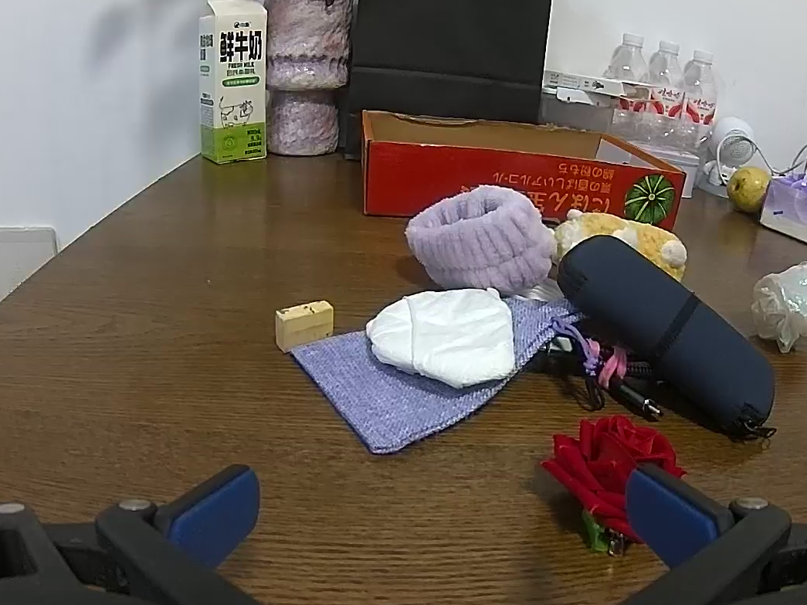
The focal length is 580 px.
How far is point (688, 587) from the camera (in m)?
0.069
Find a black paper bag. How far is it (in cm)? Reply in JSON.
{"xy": [451, 24], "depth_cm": 67.9}
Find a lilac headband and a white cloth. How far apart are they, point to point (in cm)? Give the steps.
Lilac headband: at (476, 240), depth ~ 34.5 cm
White cloth: at (446, 336), depth ~ 29.5 cm
Offset in the image plane ~ 6.0 cm
Depth offset = 34.5 - 29.5 = 5.0 cm
Distance = sqrt(offset in the image plane**2 + depth offset**2) = sqrt(6.0**2 + 5.0**2) = 7.8 cm
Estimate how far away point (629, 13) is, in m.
0.770
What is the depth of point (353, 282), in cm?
39.8
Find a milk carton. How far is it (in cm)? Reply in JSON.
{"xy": [232, 78], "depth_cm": 64.9}
